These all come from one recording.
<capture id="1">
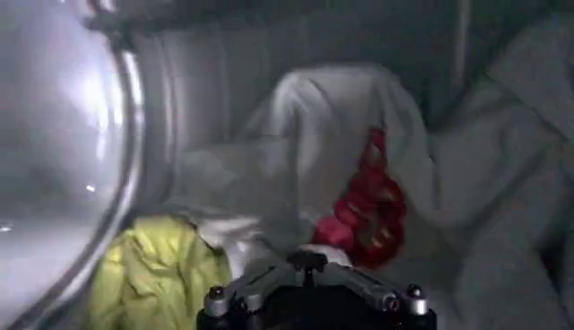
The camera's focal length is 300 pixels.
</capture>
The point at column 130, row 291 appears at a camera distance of 31.4 centimetres.
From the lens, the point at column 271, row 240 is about 30.6 centimetres away.
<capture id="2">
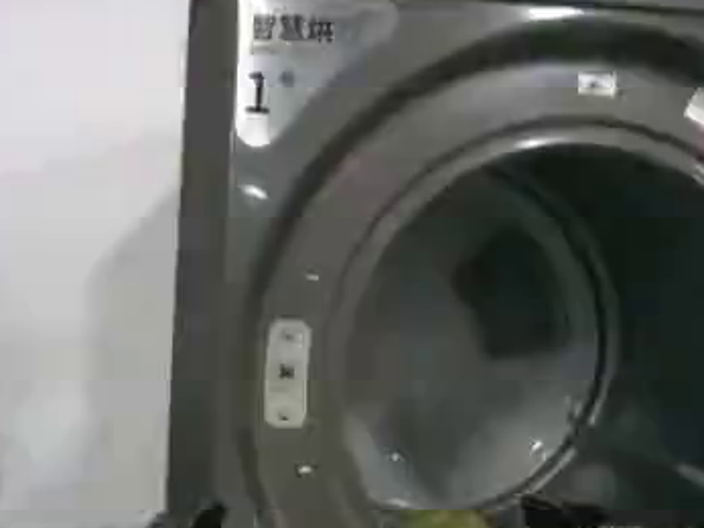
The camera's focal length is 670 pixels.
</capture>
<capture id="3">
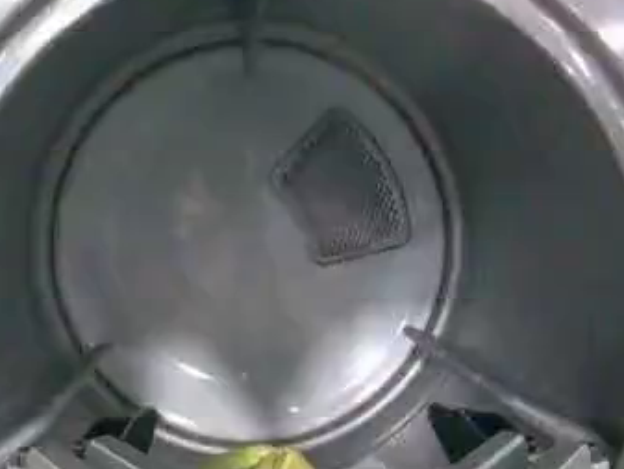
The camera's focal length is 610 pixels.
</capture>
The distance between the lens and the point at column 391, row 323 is 92.8 centimetres.
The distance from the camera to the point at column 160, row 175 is 86.2 centimetres.
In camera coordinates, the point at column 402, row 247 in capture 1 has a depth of 24.5 centimetres.
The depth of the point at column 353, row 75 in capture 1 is 26.7 centimetres.
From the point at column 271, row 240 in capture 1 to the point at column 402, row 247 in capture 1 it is 12.8 centimetres.
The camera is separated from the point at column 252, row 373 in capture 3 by 91.1 centimetres.
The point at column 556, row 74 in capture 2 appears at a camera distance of 25.2 centimetres.
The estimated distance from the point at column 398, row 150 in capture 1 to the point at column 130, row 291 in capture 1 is 30.5 centimetres.
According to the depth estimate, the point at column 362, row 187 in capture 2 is 24.1 centimetres from the camera.
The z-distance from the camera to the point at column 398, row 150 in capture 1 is 23.9 centimetres.
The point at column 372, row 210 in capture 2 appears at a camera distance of 24.1 centimetres.
